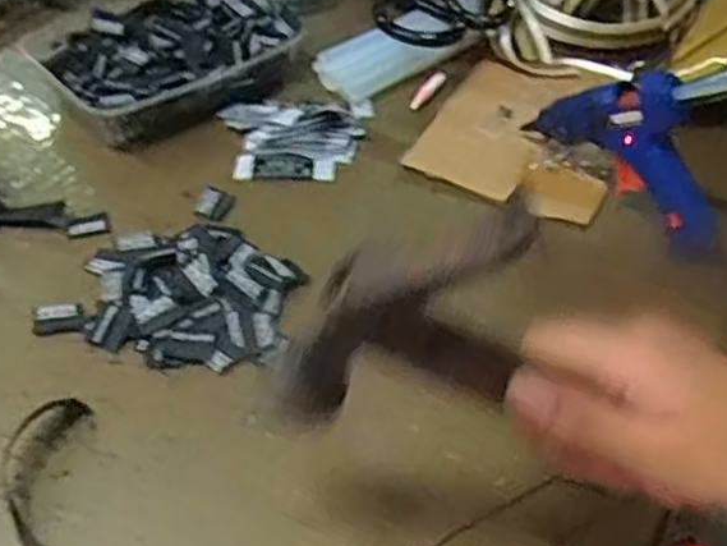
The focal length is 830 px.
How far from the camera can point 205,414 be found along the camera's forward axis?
411 mm

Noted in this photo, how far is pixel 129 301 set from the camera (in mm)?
451

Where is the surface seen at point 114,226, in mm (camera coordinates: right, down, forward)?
(-151, -28, 513)

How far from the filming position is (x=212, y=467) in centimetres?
39.1

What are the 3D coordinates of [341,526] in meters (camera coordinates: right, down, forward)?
(-0.010, 0.114, 0.370)

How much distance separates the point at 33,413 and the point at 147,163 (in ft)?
0.668

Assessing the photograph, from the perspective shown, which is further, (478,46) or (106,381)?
(478,46)

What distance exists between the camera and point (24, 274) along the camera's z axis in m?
0.481

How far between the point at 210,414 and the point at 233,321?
0.179ft

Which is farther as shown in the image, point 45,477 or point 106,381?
point 106,381

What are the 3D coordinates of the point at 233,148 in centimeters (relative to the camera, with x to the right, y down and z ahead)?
(-8.6, -8.2, 55.9)

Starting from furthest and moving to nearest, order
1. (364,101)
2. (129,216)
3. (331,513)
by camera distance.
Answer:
1. (364,101)
2. (129,216)
3. (331,513)

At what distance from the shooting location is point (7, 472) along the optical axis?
1.267ft

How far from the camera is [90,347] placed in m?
0.438

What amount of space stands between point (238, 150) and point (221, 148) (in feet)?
0.045

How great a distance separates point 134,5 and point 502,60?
0.271m

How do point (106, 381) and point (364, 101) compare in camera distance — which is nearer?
point (106, 381)

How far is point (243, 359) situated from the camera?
0.431 metres

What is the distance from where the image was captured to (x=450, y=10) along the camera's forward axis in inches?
24.38

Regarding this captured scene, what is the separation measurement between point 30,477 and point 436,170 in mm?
300

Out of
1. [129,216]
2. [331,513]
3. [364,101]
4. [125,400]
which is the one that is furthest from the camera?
[364,101]

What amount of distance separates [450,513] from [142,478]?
0.144m

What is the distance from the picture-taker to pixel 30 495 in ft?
1.240
